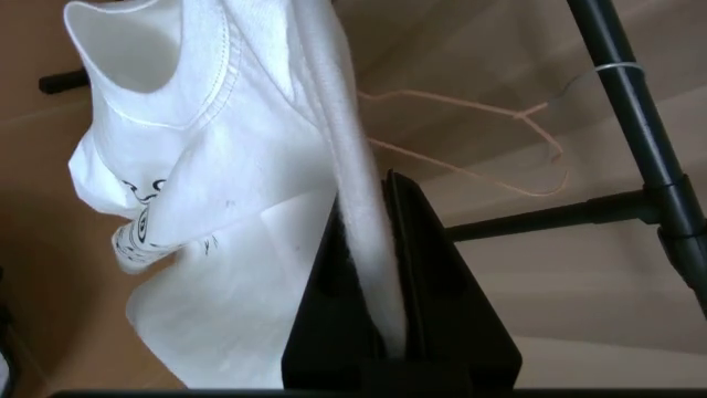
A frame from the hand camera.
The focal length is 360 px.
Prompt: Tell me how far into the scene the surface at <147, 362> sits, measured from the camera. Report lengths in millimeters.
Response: 1025 mm

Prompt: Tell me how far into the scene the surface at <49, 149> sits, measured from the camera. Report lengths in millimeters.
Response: 1007 mm

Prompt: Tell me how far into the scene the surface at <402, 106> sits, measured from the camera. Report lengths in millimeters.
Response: 704 mm

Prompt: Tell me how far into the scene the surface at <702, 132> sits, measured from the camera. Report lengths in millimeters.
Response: 387 mm

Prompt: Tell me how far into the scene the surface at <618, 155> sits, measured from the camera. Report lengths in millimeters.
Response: 456 mm

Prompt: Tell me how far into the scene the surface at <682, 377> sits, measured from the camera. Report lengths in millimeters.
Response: 531 mm

